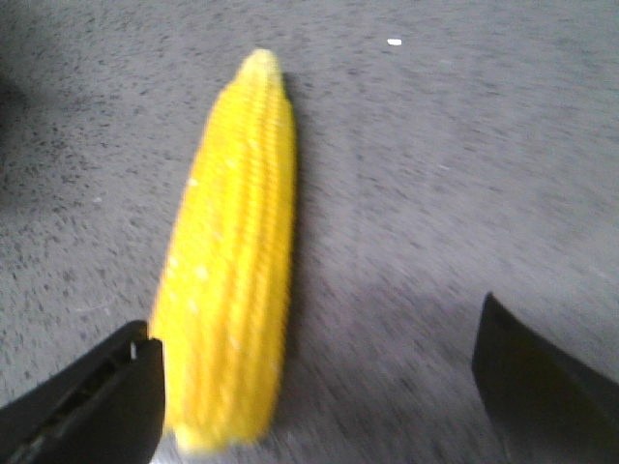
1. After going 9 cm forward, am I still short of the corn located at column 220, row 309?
nope
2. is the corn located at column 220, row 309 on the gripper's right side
nope
